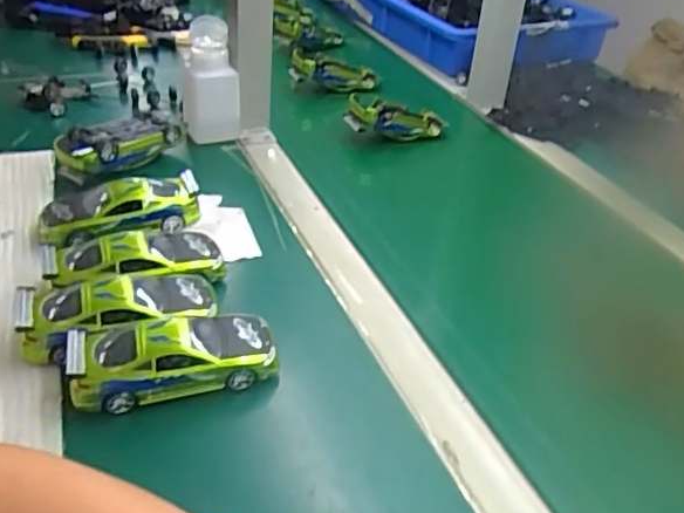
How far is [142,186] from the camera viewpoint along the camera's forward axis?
23.44 inches

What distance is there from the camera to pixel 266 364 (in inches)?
18.46

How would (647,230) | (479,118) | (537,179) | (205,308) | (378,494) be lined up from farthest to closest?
(479,118), (537,179), (647,230), (205,308), (378,494)

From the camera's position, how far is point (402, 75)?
1004 millimetres

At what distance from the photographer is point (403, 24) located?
107.6 cm

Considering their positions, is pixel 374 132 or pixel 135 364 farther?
pixel 374 132

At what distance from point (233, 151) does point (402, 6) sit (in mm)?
479

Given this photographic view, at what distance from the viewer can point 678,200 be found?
29.12 inches

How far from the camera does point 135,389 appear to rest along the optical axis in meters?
0.439

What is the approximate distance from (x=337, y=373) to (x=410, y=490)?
0.348 feet

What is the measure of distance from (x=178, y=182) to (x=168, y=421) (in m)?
0.241

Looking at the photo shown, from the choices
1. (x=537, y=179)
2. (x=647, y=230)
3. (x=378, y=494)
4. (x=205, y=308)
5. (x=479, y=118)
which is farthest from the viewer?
(x=479, y=118)

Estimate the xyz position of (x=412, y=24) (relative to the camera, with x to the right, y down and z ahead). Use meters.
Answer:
(0.116, -0.378, 1.051)

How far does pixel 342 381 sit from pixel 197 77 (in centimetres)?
39.9

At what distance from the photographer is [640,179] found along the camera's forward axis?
76.9 cm

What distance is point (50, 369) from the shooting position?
0.468 metres

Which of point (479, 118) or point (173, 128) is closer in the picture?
point (173, 128)

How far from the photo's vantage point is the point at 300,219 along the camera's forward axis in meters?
0.655

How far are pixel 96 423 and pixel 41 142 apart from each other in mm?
410

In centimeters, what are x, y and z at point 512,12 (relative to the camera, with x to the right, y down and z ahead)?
(22.8, -32.7, 85.4)

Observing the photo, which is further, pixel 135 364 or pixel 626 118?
pixel 626 118

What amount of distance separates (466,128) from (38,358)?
0.585 m

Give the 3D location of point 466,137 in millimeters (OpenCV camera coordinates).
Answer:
(161, -153, 837)
